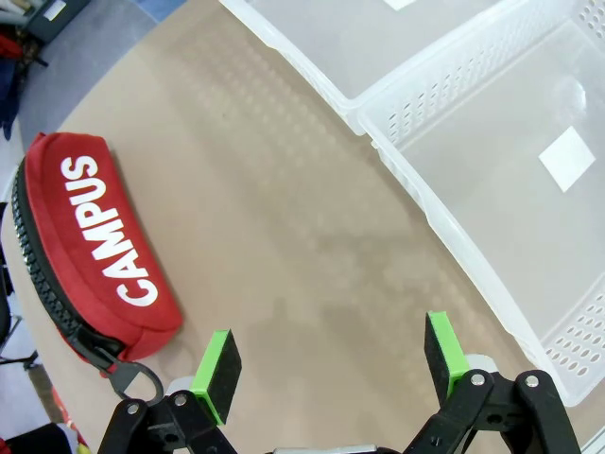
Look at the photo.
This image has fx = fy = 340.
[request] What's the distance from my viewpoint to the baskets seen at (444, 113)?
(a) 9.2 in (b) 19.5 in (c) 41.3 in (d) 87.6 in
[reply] (a) 9.2 in
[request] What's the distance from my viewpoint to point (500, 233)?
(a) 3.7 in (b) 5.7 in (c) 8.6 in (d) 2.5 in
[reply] (c) 8.6 in
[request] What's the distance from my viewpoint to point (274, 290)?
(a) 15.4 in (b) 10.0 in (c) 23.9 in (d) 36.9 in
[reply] (b) 10.0 in
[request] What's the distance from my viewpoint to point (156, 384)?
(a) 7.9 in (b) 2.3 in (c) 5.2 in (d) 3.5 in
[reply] (a) 7.9 in
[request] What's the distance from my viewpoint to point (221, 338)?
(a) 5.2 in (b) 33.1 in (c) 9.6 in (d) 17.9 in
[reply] (a) 5.2 in
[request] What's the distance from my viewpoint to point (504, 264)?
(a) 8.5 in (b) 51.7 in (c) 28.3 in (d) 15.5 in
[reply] (a) 8.5 in
